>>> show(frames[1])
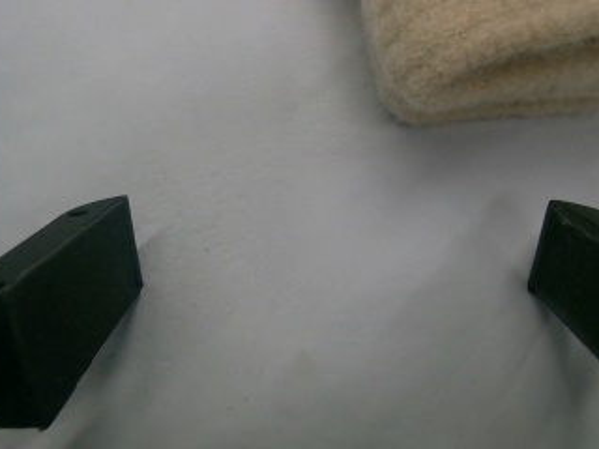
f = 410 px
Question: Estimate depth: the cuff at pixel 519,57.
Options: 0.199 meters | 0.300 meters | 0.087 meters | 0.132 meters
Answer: 0.087 meters

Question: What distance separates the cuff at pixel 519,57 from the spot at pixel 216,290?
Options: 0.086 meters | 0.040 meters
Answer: 0.086 meters

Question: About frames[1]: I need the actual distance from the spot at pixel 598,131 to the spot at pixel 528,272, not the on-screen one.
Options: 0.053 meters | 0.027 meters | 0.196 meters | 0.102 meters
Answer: 0.053 meters

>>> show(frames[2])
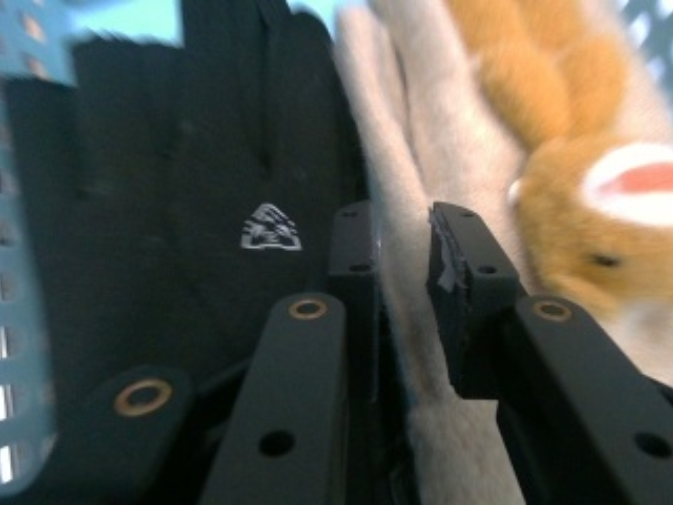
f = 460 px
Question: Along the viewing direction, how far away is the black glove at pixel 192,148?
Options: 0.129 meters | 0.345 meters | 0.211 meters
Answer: 0.129 meters

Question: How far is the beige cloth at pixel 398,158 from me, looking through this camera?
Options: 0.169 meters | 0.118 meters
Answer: 0.118 meters

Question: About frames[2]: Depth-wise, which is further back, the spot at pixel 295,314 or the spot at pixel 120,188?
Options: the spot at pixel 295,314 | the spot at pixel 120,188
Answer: the spot at pixel 120,188

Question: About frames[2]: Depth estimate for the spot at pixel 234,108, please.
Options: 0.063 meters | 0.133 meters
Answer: 0.133 meters

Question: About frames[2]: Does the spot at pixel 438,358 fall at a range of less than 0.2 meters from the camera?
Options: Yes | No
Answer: Yes

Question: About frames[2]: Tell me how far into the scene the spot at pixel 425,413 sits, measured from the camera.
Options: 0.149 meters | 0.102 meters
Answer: 0.102 meters

